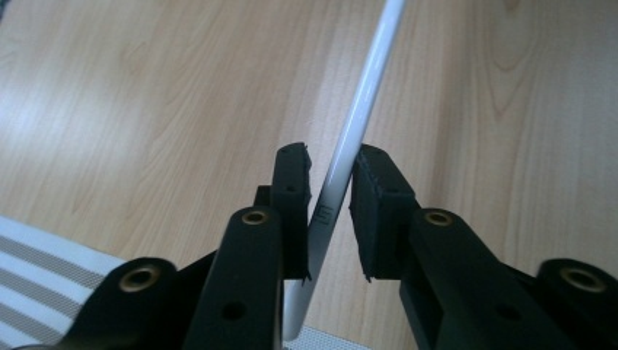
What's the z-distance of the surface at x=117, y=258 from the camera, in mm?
225
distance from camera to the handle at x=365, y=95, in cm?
10.4
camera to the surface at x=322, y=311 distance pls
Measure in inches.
7.0
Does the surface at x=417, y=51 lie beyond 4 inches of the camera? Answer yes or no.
Yes
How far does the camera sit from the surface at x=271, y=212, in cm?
7.7
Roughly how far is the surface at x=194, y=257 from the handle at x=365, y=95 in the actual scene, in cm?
16.2
